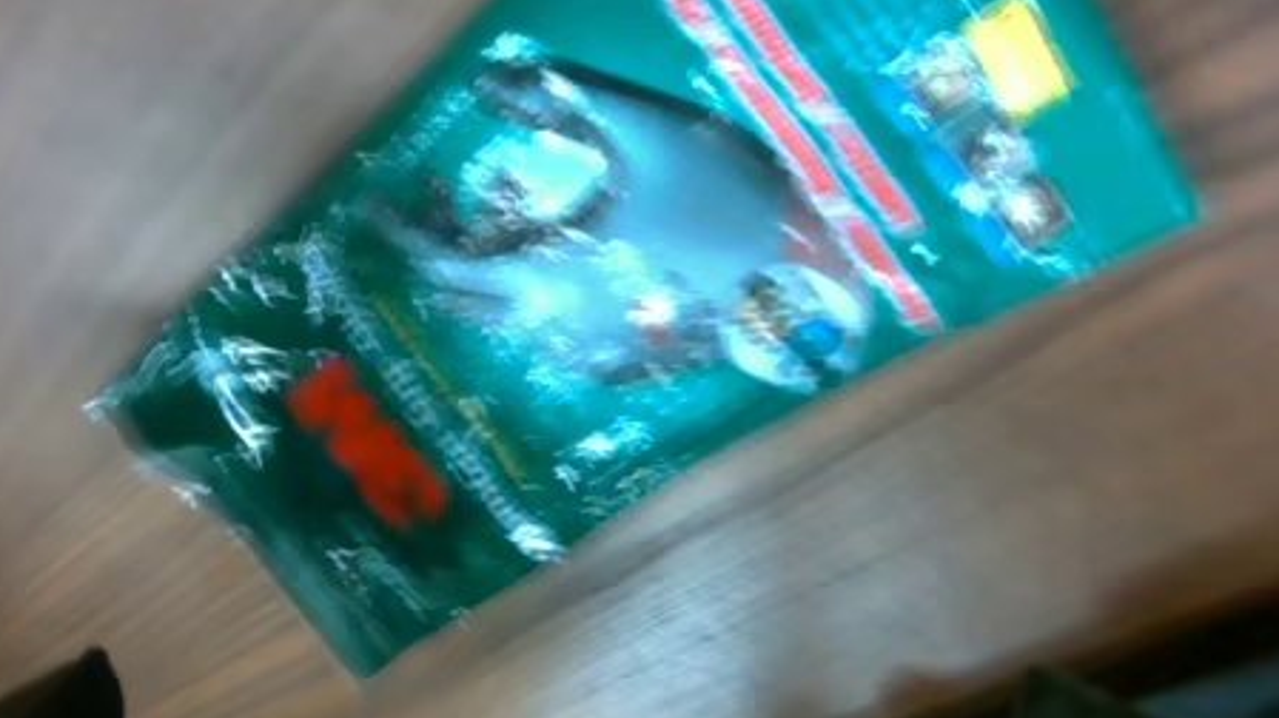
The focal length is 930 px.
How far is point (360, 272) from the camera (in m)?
0.28
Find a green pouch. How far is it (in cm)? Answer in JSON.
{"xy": [773, 141], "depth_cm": 22.1}
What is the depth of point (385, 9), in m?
0.27
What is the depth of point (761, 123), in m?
0.22
